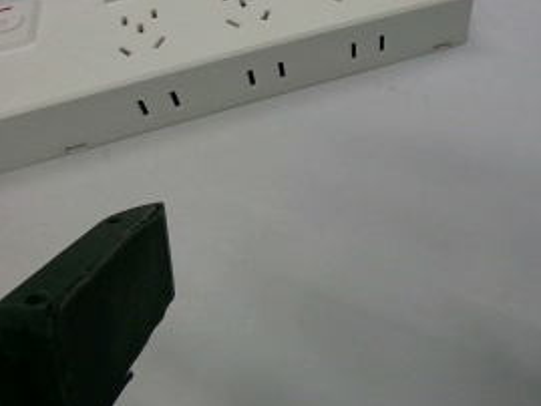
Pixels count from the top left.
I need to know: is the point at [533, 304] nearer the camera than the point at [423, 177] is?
Yes.
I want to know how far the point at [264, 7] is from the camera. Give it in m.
0.182 m.
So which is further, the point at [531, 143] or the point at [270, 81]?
The point at [270, 81].
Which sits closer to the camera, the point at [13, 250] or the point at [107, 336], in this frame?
The point at [107, 336].
